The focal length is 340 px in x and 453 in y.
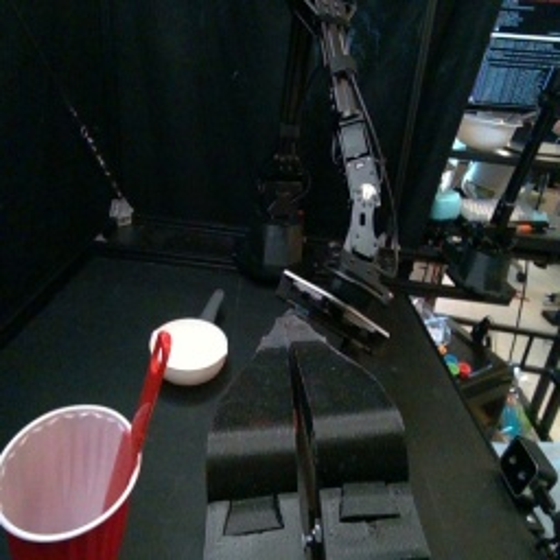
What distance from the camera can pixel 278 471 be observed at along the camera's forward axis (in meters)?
0.073

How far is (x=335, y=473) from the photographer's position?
7.2 centimetres
